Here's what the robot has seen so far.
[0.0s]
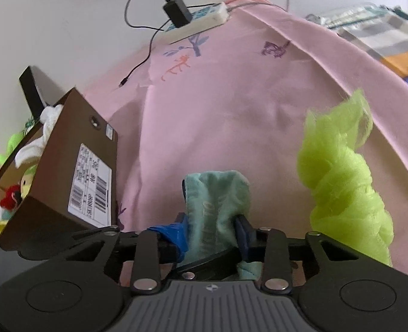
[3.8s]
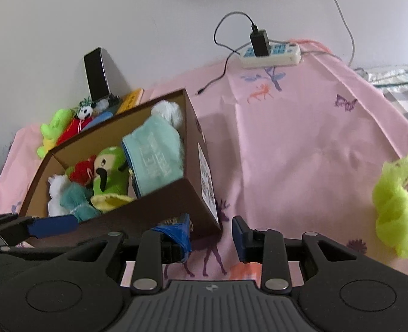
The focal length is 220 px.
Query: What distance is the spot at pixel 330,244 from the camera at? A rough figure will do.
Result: about 74 millimeters
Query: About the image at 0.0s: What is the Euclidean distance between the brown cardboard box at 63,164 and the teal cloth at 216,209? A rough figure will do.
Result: about 167 millimeters
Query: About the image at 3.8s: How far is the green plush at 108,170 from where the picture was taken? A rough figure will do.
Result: about 342 millimeters
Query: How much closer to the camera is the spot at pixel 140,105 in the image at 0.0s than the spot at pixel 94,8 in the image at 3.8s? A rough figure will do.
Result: 124 millimeters
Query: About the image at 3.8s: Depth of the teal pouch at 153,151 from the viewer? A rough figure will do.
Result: about 260 millimeters
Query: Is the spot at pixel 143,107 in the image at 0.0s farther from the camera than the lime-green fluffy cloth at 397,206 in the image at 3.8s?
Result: yes
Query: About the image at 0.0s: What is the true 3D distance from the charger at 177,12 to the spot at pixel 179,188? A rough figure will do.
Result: about 413 millimeters
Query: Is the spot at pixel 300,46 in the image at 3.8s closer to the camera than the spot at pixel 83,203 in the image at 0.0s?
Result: no
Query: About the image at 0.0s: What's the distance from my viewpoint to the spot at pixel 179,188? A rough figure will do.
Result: about 223 millimeters
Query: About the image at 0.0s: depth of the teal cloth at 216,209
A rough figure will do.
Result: about 144 millimeters
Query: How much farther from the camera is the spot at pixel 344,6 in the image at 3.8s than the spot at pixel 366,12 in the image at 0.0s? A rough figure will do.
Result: 65 millimeters
